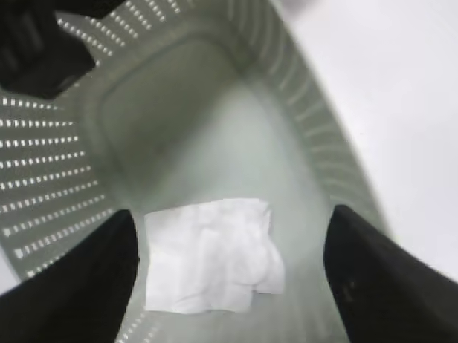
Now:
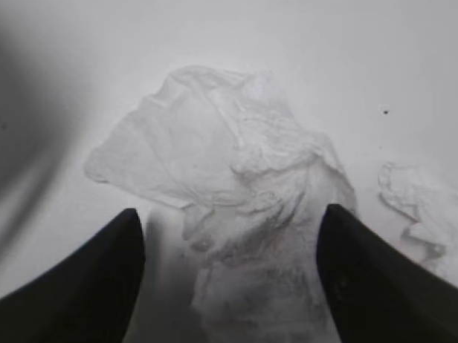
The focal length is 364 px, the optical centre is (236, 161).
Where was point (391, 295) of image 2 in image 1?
on the gripper
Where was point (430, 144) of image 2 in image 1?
out of view
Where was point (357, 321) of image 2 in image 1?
on the gripper
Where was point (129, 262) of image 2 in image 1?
on the gripper
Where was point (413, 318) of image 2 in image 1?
on the gripper
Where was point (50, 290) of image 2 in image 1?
on the gripper
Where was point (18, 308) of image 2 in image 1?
on the gripper
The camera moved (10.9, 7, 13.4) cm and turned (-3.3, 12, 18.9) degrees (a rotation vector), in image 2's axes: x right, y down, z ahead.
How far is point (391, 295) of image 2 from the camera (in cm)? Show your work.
Match in image 1: it moves with the camera, so can't triangulate
Depth by eye ≈ 7.3 cm
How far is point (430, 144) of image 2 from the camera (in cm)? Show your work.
Match in image 1: out of view, so can't triangulate
Depth by eye ≈ 12.8 cm
